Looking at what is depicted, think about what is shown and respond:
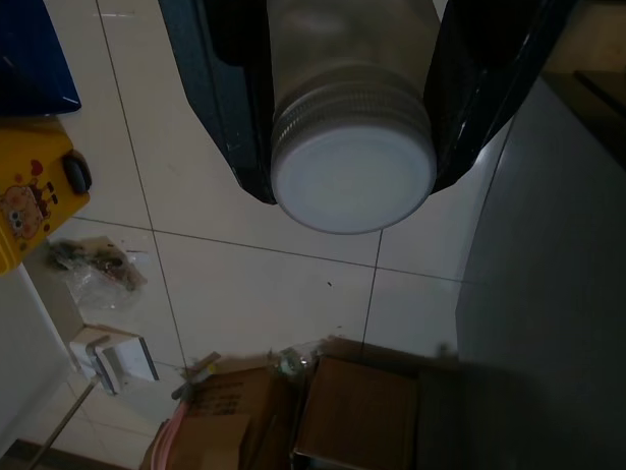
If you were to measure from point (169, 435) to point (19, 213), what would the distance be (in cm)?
74.9

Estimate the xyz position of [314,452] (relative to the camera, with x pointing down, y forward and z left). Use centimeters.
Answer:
(50.9, 92.6, -0.2)

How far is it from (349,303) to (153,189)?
0.58 m

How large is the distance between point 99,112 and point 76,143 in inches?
4.73

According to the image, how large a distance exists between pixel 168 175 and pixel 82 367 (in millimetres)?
874

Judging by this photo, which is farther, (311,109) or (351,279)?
(351,279)

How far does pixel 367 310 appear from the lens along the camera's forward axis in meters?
1.06

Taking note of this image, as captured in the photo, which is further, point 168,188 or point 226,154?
point 168,188

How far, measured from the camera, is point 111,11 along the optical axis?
30.80 inches

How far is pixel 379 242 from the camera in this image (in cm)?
93.8

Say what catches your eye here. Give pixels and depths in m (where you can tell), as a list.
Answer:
- white screw cap (353, 179): 0.081 m
- frosted bottle (346, 53)

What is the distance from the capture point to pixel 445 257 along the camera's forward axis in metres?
0.92

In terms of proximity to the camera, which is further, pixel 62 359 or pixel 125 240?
pixel 62 359

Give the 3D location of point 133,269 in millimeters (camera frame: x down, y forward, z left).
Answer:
(100, 1169, 525)

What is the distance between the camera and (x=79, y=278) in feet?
3.57

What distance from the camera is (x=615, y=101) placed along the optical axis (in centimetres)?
54.7

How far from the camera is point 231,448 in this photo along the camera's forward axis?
1.05 meters

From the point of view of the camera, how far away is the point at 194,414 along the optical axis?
4.065ft
